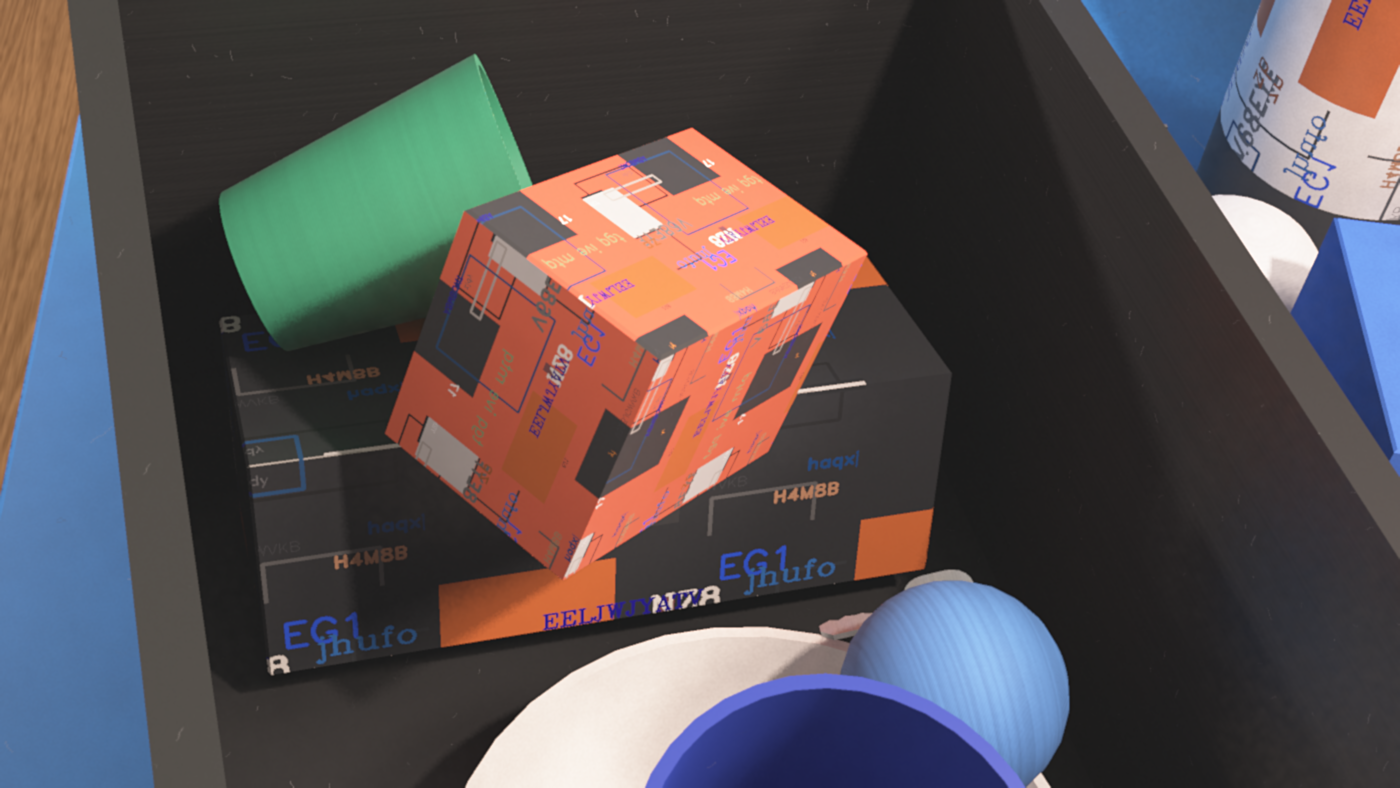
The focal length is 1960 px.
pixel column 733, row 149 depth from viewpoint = 61.3 centimetres
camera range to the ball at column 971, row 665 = 46.1 centimetres
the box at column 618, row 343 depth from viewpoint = 43.0 centimetres
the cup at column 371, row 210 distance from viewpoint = 50.0 centimetres
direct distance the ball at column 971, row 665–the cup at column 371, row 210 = 18.9 centimetres
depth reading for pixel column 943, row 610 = 47.1 centimetres
